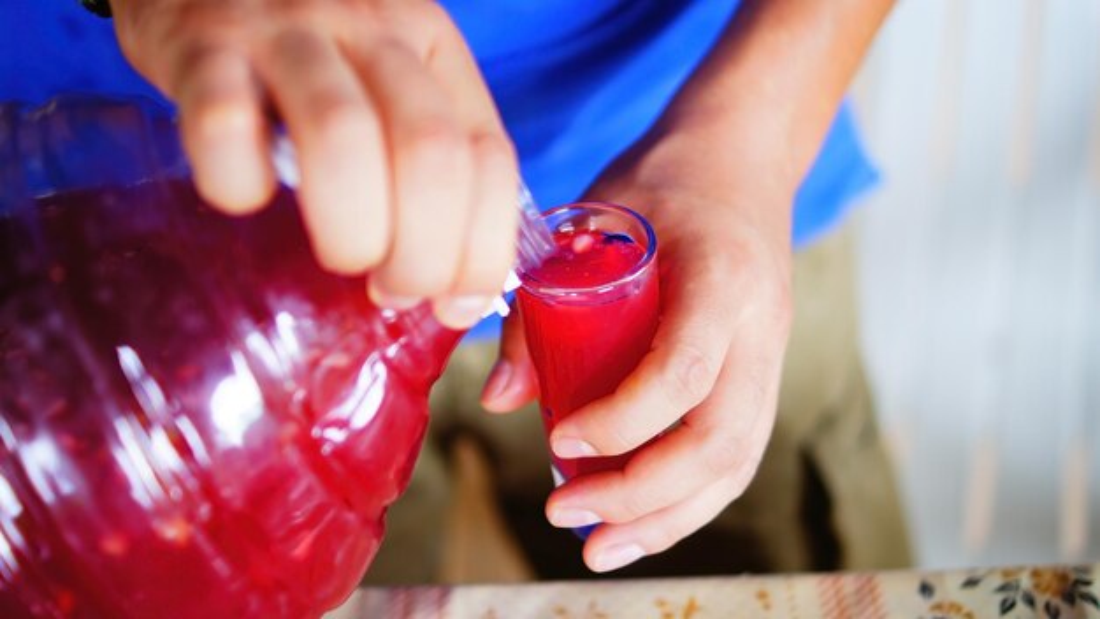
Q: So which is further, the spot at (44, 451) or the spot at (607, 338)?
A: The spot at (607, 338)
Q: Give the depth of the glass of red juice at (587, 315) relative to the camera.
A: Roughly 580 mm
Q: How distant is the glass of red juice at (587, 315) from the spot at (130, 523)?
A: Roughly 162 mm
Q: what depth is the spot at (610, 312) at
A: Roughly 581 mm
Q: Estimate depth: the spot at (130, 523).
A: Roughly 511 mm
